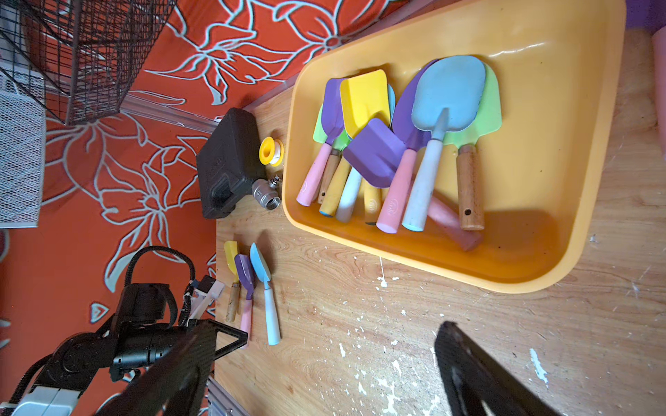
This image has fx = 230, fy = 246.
Which direction, left or right, aligns the end effector with the blue-bladed shovel at (449, 97)? Use a full sentence. To line up with the blue-bladed shovel at (449, 97), the gripper must shift right.
Which direction, left or right, aligns the end effector with the yellow-orange storage box at (540, 144)? Use a full sentence. To line up with the yellow-orange storage box at (540, 144), the gripper must shift right.
How much up-down offset separates the blue-bladed shovel at (449, 97) from the TCP's approach line in the tool frame? Use a full sentence. Looking through the wrist camera, the vertical separation between the gripper's forward line and the blue-bladed shovel at (449, 97) is 6.9 cm up.
The yellow-orange storage box at (540, 144): does the gripper go up or down in its camera picture to point straight at it? Use a full sentence. Going by the hand-eye camera, the hand must shift toward the yellow-orange storage box at (540, 144) up.
